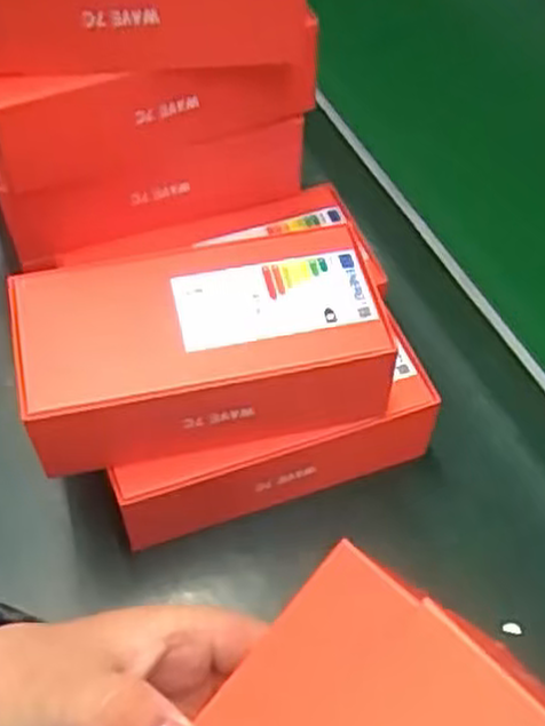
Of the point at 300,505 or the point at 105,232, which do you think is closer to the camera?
the point at 300,505

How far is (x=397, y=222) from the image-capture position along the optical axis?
2.066 feet

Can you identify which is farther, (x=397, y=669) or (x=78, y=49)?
(x=78, y=49)

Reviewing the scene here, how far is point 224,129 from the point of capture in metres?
0.525

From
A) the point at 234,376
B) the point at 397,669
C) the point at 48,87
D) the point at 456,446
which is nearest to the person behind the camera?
the point at 397,669

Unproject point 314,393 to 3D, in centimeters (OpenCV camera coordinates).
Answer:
(2.1, 1.6, 44.5)

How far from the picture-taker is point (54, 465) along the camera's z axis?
1.457ft

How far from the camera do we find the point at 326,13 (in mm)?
1105

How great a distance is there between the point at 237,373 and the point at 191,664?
0.467 ft

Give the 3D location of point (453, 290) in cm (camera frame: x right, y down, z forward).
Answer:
(12.5, -4.8, 61.9)

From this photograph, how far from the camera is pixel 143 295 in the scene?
0.449m

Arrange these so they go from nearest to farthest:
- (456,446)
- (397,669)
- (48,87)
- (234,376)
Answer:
(397,669) < (234,376) < (48,87) < (456,446)

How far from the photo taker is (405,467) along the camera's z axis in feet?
1.711

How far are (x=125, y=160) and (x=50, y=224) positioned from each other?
58 mm

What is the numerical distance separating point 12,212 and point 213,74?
0.136 metres

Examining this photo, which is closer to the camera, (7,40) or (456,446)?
(7,40)

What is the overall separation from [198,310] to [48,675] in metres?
0.209

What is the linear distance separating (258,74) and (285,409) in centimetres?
18.2

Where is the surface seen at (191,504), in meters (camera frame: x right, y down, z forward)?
(-0.043, 0.077, 0.471)

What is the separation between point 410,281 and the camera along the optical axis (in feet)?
1.996

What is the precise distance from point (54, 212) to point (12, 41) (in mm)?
101

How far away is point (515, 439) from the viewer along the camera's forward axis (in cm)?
54.5

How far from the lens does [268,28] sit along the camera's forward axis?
1.531 ft
